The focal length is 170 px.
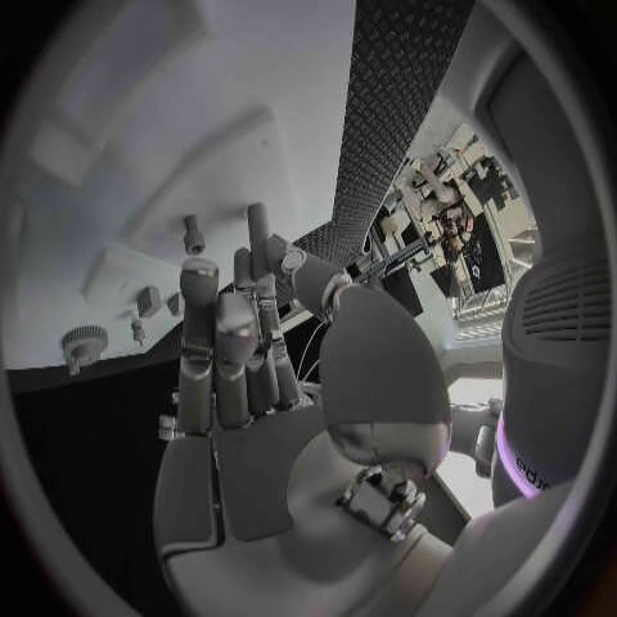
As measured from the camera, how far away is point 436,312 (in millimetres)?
2631

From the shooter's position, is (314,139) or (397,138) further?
(397,138)

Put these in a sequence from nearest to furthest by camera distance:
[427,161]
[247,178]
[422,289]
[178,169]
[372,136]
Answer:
1. [178,169]
2. [247,178]
3. [372,136]
4. [427,161]
5. [422,289]

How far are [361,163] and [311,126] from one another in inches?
3.48

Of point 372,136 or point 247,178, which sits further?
point 372,136

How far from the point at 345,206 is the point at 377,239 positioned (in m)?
1.025

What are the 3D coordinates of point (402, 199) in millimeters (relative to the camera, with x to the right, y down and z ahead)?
(676, -591, 985)

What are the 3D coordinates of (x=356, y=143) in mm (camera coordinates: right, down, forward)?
(46, -116, 123)

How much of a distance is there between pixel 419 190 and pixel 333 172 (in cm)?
249.0

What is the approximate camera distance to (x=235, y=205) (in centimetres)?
11.2

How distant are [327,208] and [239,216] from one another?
0.370 feet

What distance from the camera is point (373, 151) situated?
13.8 centimetres

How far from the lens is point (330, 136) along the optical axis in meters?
0.102

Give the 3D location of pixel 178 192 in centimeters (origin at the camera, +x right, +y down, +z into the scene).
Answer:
(-7.3, -5.3, 7.5)

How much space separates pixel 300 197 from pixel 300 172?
2.9cm

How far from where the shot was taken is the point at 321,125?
0.295ft

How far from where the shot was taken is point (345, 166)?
0.146 metres

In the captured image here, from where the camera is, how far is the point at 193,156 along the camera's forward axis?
66mm

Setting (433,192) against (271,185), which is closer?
(271,185)

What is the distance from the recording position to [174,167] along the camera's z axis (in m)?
0.064

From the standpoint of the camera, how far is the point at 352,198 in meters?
0.209

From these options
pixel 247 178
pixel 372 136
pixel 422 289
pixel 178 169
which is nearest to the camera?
pixel 178 169

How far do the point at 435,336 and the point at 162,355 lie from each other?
3.673 meters
